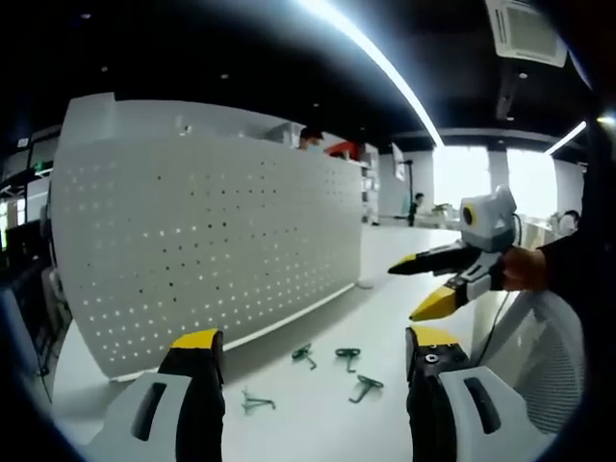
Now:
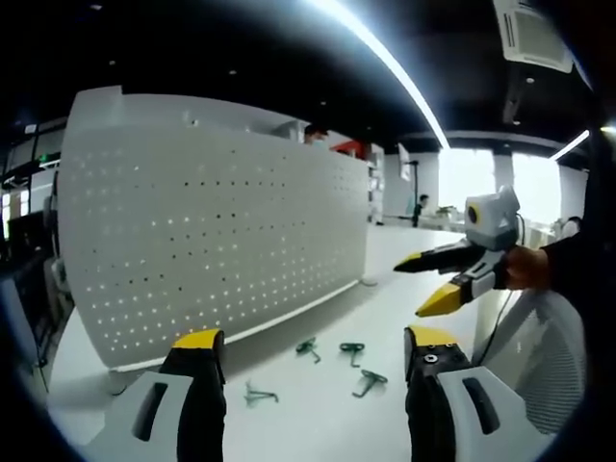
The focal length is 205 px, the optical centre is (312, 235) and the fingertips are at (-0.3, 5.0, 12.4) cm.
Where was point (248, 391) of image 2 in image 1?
[245, 398]
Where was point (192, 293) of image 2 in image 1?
[186, 303]
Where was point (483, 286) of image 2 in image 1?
[479, 288]
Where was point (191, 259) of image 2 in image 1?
[184, 270]
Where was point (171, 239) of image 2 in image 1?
[164, 250]
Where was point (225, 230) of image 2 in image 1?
[217, 240]
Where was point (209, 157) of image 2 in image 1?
[201, 166]
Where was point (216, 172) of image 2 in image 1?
[208, 181]
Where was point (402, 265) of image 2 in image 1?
[397, 267]
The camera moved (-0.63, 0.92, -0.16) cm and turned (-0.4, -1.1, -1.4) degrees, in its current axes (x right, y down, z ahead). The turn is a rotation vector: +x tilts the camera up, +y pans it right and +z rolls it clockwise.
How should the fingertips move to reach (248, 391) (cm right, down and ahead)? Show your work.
In image 1: (245, 398)
Lens distortion: too large to triangulate
Depth by eye ~ 21.8 cm
Right of the camera ~ -9.0 cm
Down from the camera ~ 22.0 cm
From the fingertips = (right, down, depth) - fingertips = (-9.0, 22.0, 21.8) - (-0.3, 5.0, 12.4) = (-8.7, 17.0, 9.4) cm
Would closing now pinch that exact spot? no
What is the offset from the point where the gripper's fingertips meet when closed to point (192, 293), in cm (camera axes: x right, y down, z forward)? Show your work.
In image 1: (186, 303)
Lens distortion: too large to triangulate
Depth by eye ~ 27.2 cm
Right of the camera ~ -18.7 cm
Down from the camera ~ 9.0 cm
From the fingertips = (right, down, depth) - fingertips = (-18.7, 9.0, 27.2) - (-0.3, 5.0, 12.4) = (-18.4, 4.0, 14.8) cm
Would closing now pinch that exact spot? no
